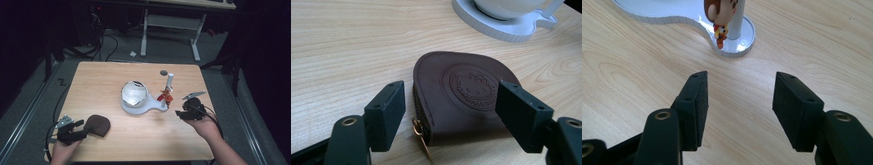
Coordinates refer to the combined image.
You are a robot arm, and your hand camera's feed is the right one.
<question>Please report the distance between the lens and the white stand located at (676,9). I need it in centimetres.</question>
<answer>Its depth is about 23.5 centimetres.</answer>
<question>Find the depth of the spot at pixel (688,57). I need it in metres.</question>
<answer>Close to 0.232 metres.</answer>
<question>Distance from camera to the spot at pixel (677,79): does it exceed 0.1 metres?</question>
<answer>yes</answer>
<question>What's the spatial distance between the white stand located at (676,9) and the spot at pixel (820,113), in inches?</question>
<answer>My estimate is 8.7 inches.</answer>
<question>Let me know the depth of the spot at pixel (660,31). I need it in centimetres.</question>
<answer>I'd estimate 24.1 centimetres.</answer>
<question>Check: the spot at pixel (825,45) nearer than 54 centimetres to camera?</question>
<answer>yes</answer>
